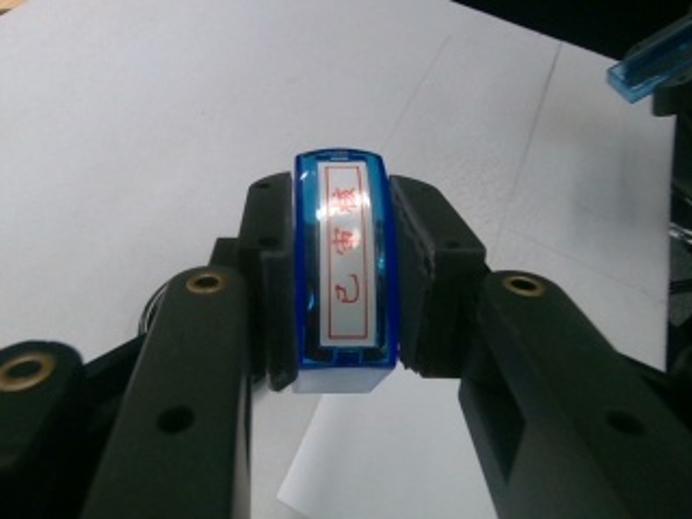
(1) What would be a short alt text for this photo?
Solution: Black gripper holding a labelled blue object
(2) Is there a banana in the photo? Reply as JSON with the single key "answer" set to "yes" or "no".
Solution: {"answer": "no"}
(3) Give an estimate of the distance between the blue stamp at (342,269) and the surface at (163,368). Report lengths in cm. Digits only.
Solution: 5.0
(4) Now find how far the surface at (187,154) is from the surface at (392,360). Report lengths in cm. Digits only.
Solution: 23.3
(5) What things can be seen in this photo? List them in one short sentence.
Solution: A black gripper, a blue item with a labelled top, a pale surface, a white sheet and another translucent blue piece are in view.
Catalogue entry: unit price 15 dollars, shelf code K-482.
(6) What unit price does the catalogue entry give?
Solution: 15 dollars
